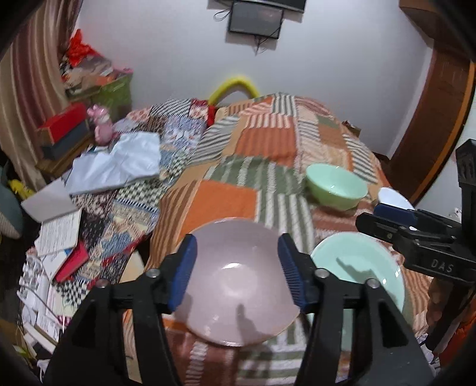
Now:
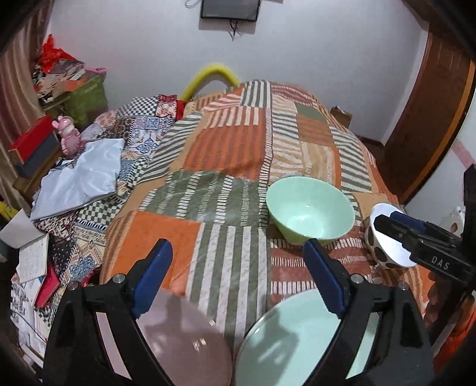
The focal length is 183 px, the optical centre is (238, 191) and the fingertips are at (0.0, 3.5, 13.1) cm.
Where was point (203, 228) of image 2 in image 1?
[260, 194]
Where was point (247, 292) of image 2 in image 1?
[300, 235]
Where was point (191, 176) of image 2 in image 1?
[244, 159]
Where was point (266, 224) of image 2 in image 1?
[305, 195]
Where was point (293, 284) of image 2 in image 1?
[331, 231]
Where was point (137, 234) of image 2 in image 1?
[204, 197]
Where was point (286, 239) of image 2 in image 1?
[321, 203]
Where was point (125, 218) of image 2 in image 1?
[190, 185]
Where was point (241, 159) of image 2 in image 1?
[280, 151]
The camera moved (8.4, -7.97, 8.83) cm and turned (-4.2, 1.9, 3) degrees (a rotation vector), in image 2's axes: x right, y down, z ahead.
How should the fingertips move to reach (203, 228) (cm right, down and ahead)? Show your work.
Same point in image 1: (260, 194)
Lens distortion: small
Without the rotation = (260, 194) rotated by (4.2, -1.9, -3) degrees = (254, 180)
Shift in x = 254 - 203 = 51 px
Pixels from centre = 254 - 238 = 16 px
Depth = (focal length * move right - pixels from centre * move ahead) / shift = (183 * 8.4 - 16 * 8.83) / 51 = (1537.2 - 141.28) / 51 = 1395.92 / 51 = 27.4 cm
Right of the camera: about -5.4 cm
Down from the camera: about 5.7 cm
From the fingertips = (right, down, depth) - fingertips = (-5.4, 5.7, 27.4) - (0.0, 3.5, 13.1) = (-5.4, 2.2, 14.3) cm
Between the fingers? no
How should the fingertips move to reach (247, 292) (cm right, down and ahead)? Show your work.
Same point in image 1: (300, 235)
Lens distortion: too large to triangulate
Estimated depth: about 20.4 cm
Right of the camera: about 1.1 cm
Down from the camera: about 12.5 cm
From the fingertips = (right, down, depth) - fingertips = (1.1, 12.5, 20.4) - (0.0, 3.5, 13.1) = (1.1, 9.0, 7.3) cm
Between the fingers? no
